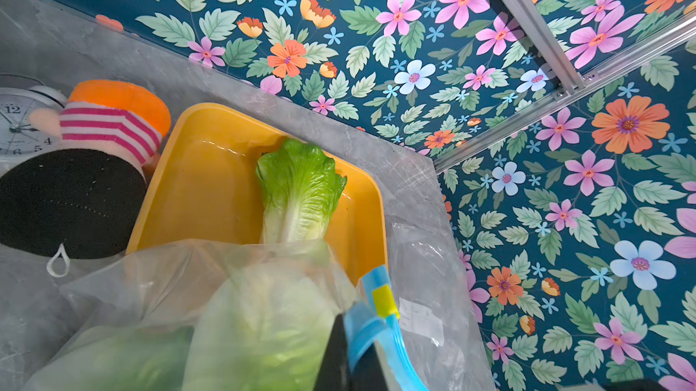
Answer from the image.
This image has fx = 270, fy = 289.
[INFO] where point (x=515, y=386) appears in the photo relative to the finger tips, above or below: below
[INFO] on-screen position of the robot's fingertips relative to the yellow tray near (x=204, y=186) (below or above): below
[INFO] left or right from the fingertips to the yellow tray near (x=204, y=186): left
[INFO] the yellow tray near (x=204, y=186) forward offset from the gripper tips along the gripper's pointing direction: 27.9 centimetres
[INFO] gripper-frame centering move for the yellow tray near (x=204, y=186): 21.5 centimetres to the left, then 10.9 centimetres down
